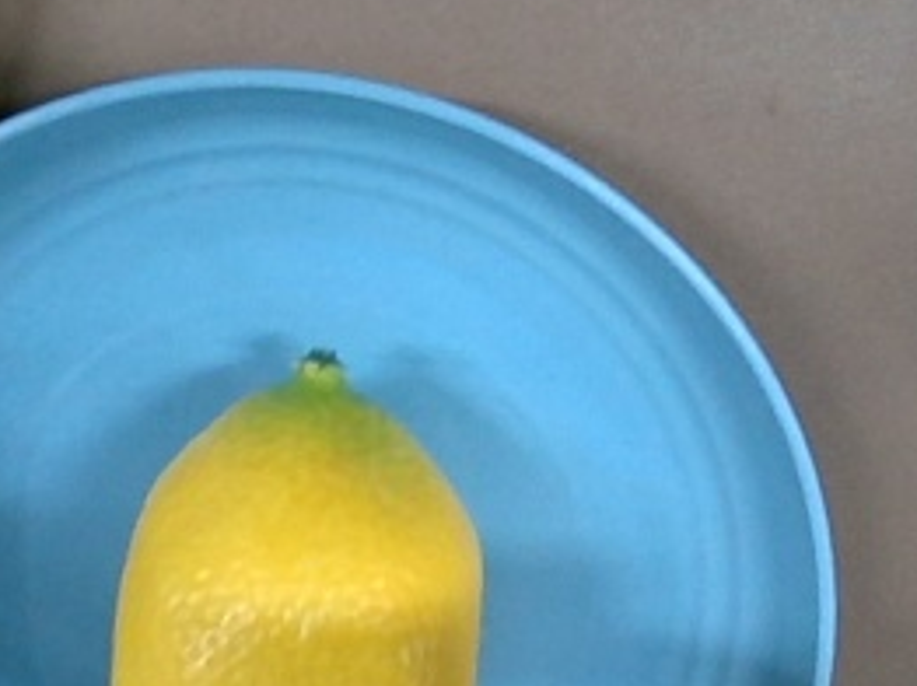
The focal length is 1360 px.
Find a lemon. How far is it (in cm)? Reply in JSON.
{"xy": [302, 582], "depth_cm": 19.8}
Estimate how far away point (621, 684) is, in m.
0.257
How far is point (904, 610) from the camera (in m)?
0.263
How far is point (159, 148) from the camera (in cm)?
22.4
